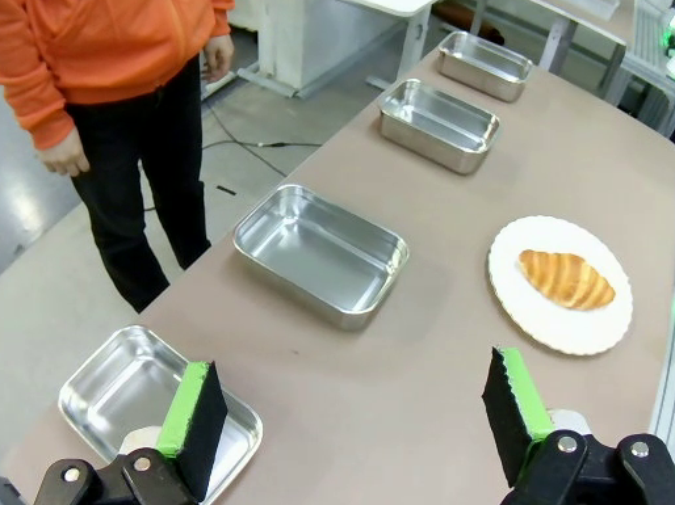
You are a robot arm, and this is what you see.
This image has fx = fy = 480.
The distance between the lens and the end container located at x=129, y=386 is 45 cm.
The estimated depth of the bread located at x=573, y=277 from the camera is 56 cm.
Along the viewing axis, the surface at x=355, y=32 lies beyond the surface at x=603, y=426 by 183 cm.
